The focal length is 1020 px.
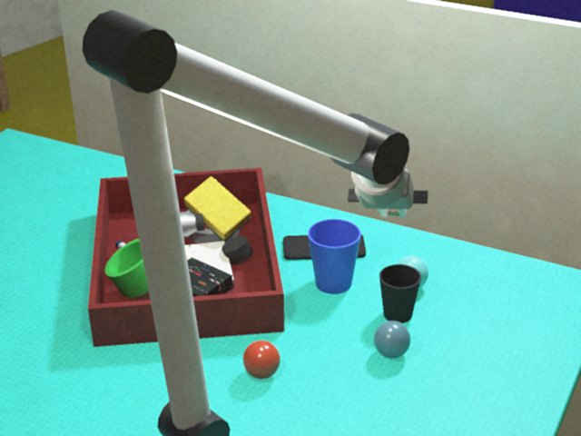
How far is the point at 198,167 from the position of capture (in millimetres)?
2349

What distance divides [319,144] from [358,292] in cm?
68.4

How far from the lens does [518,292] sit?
1689mm

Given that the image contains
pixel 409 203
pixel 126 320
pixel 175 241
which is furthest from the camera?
pixel 126 320

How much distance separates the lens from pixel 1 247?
5.982 ft

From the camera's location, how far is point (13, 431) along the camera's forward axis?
1.430 meters

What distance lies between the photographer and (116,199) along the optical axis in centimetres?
189.5

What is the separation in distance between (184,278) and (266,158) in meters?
1.192

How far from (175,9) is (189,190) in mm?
470

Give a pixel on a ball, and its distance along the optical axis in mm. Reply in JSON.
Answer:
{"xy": [392, 339], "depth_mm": 1518}

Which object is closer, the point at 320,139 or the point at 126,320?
the point at 320,139

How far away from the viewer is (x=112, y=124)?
2.406 metres

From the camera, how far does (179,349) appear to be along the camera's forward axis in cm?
111.3

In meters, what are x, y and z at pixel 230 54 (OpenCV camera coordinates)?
(-0.128, -0.347, 2.151)

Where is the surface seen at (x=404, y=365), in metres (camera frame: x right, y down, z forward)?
(0.173, 0.223, 1.538)

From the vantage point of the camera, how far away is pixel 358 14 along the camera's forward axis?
6.457 feet

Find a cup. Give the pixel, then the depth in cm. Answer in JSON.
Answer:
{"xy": [334, 260], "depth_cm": 164.4}

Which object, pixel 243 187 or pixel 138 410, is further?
pixel 243 187

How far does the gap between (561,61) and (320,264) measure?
23.29 inches
